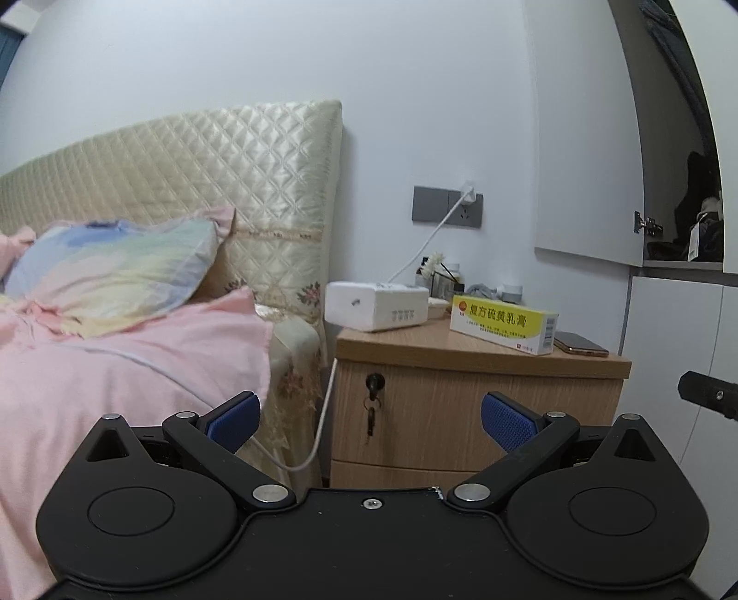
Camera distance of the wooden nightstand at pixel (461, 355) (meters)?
Approximately 0.377 m.
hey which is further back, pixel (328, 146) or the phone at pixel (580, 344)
Pixel (328, 146) is the more distant one.
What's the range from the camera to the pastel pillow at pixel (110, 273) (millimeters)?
Maybe 443 mm.
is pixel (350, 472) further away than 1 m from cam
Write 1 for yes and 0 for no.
0
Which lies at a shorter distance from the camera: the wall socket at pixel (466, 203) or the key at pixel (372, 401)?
The key is the nearer one.
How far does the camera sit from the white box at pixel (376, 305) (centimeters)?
It's roughly 41.7 cm from the lens.
